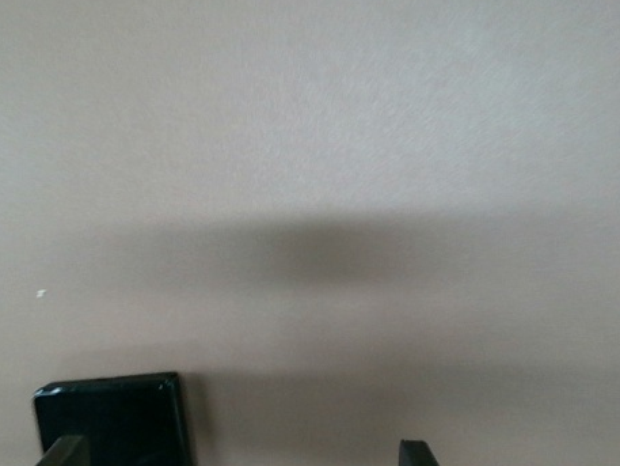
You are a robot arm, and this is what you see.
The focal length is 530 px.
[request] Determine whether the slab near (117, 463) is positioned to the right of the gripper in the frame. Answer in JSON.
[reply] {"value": false}
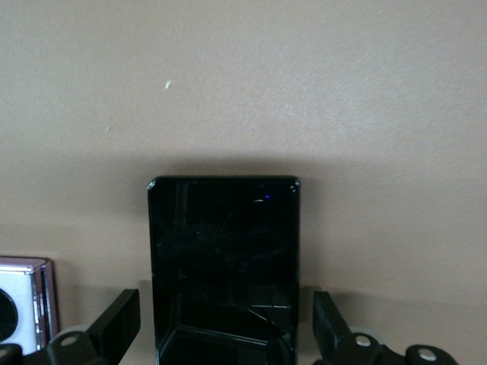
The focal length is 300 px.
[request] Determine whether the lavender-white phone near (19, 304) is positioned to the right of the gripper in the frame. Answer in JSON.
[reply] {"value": false}
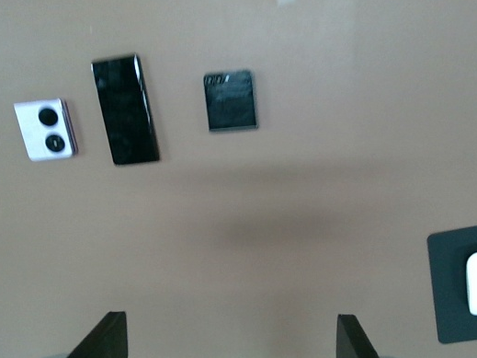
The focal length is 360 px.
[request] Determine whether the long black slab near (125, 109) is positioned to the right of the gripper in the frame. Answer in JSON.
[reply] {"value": false}
